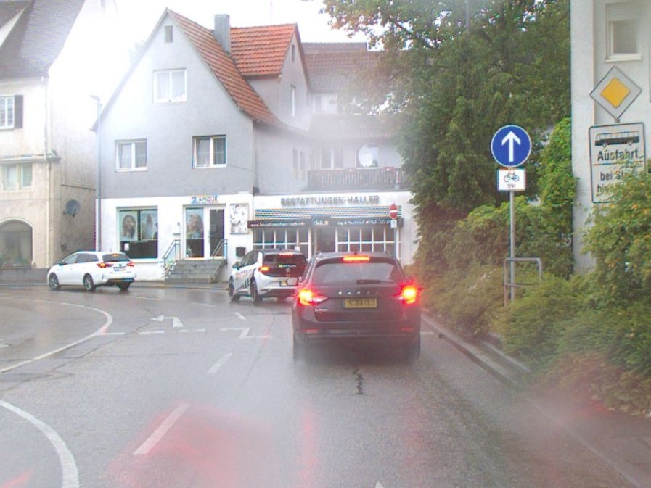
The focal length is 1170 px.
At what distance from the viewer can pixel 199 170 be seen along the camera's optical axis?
2049 inches

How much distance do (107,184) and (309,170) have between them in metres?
10.8

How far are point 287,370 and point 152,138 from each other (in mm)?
38949

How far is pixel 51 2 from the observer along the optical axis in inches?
2339

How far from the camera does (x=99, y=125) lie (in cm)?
5347

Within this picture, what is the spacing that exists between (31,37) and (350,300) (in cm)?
4599

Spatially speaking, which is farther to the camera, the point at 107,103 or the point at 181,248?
the point at 107,103

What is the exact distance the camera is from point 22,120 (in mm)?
55283

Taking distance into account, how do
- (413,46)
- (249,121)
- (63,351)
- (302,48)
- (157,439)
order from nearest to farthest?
(157,439) < (63,351) < (413,46) < (249,121) < (302,48)

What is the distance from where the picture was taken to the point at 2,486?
792cm

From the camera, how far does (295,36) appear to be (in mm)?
58154

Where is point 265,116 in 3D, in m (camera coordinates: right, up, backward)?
(-2.74, 5.60, -53.89)

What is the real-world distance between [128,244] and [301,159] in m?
9.91

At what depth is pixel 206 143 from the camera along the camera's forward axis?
52.3 meters

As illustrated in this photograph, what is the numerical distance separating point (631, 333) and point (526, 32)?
2524cm

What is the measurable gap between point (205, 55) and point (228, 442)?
44.1 meters

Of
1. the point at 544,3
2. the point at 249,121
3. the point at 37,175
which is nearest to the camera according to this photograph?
the point at 544,3

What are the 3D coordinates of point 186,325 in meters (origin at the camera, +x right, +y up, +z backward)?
(-3.02, -1.70, -25.35)

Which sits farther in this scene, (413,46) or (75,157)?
(75,157)

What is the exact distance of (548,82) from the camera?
32.1 m

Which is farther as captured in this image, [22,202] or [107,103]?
[107,103]

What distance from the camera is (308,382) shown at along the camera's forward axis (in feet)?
45.1

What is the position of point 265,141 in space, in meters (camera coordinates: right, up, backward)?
(-2.72, 4.40, -52.77)
